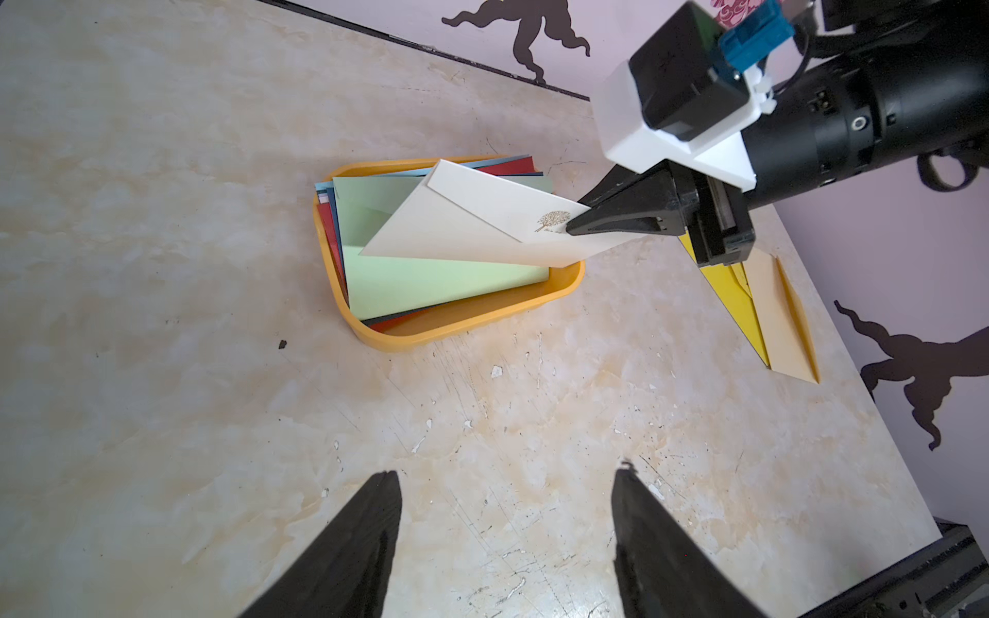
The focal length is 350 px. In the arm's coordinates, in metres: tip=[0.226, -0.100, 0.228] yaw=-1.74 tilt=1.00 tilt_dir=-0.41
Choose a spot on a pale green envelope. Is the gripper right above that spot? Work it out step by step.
Pale green envelope: at (389, 284)
Going straight down, the gripper lands at: (402, 492)
Offset right in the image: about -0.035 m
Offset up in the image: about 0.146 m
Image right, in the arm's axes = (cos(yaw), sin(yaw)) = (cos(-1.74), sin(-1.74)) = (-0.168, -0.986)
Image up, in the arm's axes = (-sin(yaw), cos(yaw)) = (0.986, -0.168)
Move = offset right * image right + offset up * image up = -0.035 * (-0.168, -0.986) + 0.146 * (0.986, -0.168) = (0.150, 0.010) m
New position = tip + move = (0.226, -0.100) + (0.150, 0.010) = (0.376, -0.090) m
Distance to move = sqrt(0.150^2 + 0.010^2) = 0.150 m
Lined up (within 0.02 m)? 0.150 >= 0.02, so no
